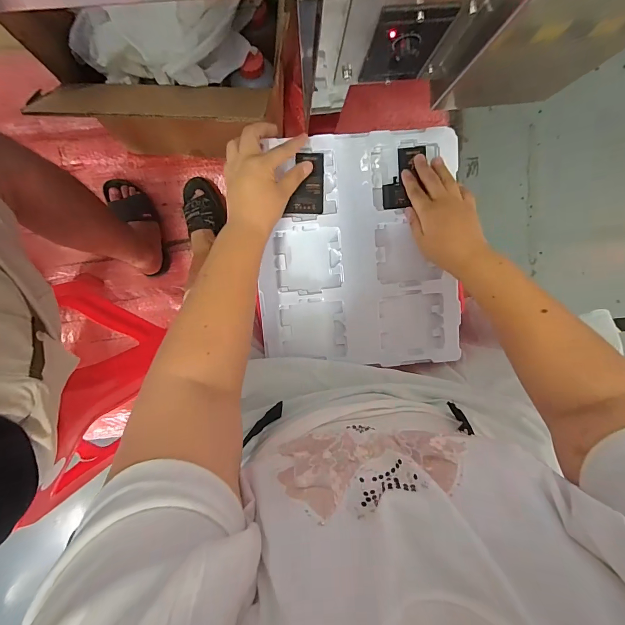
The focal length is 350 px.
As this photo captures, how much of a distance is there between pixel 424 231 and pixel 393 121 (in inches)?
25.07

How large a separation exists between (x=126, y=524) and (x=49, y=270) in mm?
1005

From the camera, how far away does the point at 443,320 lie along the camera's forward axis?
1.637ft

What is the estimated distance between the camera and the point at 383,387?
45.8 centimetres

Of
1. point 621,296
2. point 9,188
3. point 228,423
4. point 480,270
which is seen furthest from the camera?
point 621,296

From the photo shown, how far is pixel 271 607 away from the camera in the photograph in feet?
0.53

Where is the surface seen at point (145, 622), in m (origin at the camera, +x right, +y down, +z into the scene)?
(-0.061, 0.113, 0.124)

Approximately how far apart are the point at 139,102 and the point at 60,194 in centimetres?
20.6

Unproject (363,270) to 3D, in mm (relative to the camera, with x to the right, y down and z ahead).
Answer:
(71, -58, 483)

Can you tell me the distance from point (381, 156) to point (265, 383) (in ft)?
1.12

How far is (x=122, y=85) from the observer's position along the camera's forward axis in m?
0.60

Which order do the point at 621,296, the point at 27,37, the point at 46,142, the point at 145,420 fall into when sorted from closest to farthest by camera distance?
the point at 145,420, the point at 27,37, the point at 46,142, the point at 621,296

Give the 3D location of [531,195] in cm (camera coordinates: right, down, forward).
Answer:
(61.5, -32.8, 99.1)

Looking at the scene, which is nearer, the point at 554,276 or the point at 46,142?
the point at 46,142

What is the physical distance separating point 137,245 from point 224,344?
637mm

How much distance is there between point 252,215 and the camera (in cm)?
36.4

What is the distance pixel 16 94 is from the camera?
3.031 feet

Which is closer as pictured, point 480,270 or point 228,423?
point 228,423

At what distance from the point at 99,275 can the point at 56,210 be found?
1.331 feet

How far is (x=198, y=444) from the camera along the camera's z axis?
0.26 m

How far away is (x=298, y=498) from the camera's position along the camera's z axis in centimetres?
21.4

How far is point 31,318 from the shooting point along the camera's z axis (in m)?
0.45

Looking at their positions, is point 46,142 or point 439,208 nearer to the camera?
point 439,208
